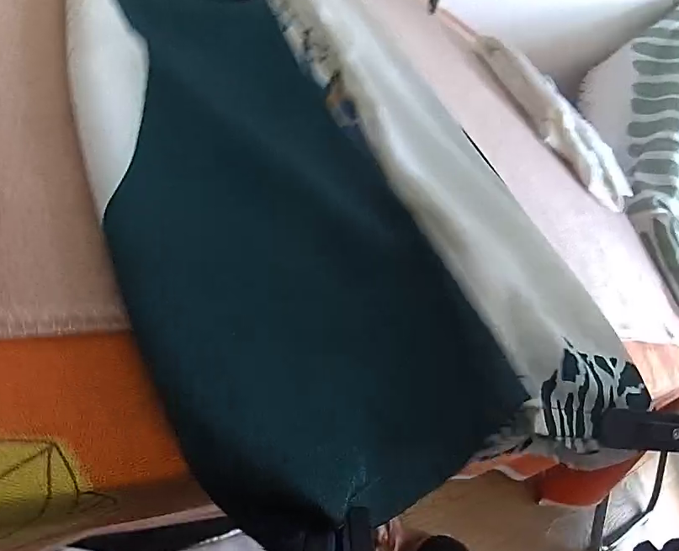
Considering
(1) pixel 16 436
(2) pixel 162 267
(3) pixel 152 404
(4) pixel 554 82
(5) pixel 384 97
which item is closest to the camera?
(1) pixel 16 436

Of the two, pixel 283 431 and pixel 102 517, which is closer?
pixel 102 517

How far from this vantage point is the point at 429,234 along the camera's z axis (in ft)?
0.628

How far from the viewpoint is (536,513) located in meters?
0.725

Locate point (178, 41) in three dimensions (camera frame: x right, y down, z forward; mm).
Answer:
(-61, -94, 181)

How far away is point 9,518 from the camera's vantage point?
0.075 meters

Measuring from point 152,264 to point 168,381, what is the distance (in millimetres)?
32

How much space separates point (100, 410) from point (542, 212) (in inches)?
13.21

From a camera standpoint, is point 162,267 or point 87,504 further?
point 162,267

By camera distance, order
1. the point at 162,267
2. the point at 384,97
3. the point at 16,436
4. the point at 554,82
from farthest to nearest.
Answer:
the point at 554,82
the point at 384,97
the point at 162,267
the point at 16,436

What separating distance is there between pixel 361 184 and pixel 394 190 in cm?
1.5

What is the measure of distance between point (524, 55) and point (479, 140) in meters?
0.602

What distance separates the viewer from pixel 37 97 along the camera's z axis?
13.0 centimetres

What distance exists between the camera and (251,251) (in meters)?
0.152

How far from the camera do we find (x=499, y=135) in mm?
400

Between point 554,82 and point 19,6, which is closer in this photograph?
point 19,6

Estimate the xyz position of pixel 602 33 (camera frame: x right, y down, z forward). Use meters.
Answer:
(0.466, -0.471, 0.789)

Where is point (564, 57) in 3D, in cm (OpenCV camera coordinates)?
(40.3, -42.3, 83.6)

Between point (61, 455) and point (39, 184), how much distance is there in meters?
0.069

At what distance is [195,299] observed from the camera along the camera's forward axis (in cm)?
12.8

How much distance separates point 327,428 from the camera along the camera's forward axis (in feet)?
0.435

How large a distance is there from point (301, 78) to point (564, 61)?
0.820 metres

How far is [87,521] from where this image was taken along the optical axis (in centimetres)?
9.2
